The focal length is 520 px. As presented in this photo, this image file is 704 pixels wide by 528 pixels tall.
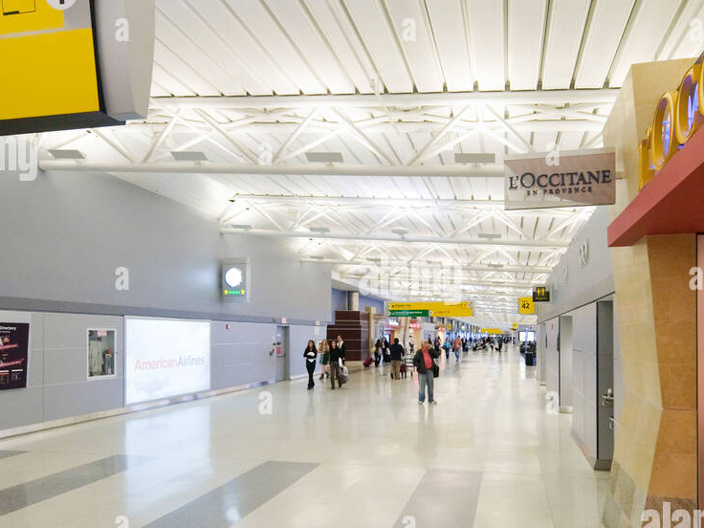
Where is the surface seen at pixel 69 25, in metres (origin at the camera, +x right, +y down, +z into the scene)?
(-1.19, -1.00, 2.54)

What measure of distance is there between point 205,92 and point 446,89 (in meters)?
3.36

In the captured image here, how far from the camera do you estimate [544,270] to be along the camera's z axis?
21238 mm

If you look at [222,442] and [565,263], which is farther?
[565,263]

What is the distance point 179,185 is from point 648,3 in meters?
10.3

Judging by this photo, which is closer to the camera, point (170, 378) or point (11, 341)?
point (11, 341)

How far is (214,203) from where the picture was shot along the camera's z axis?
1467cm

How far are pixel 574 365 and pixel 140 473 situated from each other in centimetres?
698

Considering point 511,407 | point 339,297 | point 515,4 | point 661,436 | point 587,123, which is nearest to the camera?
point 661,436

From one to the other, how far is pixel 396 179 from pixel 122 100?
31.9 ft

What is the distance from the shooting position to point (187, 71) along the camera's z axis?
24.0 ft

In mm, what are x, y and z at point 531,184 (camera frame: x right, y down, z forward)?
(1455, -623, 4155)

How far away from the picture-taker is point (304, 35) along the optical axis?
6225mm

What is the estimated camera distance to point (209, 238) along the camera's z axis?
49.4 ft

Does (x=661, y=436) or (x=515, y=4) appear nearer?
(x=661, y=436)

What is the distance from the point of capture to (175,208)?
13715 millimetres

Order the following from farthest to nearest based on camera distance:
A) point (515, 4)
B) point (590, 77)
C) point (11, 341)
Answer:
point (11, 341) > point (590, 77) > point (515, 4)

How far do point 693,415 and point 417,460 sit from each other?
4.06 metres

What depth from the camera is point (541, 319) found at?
16961 millimetres

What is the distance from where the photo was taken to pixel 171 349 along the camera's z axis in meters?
13.3

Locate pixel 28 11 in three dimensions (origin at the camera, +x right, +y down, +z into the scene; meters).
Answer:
(-1.39, -1.08, 2.63)

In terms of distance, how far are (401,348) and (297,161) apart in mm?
10824

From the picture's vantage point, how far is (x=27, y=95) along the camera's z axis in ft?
8.50
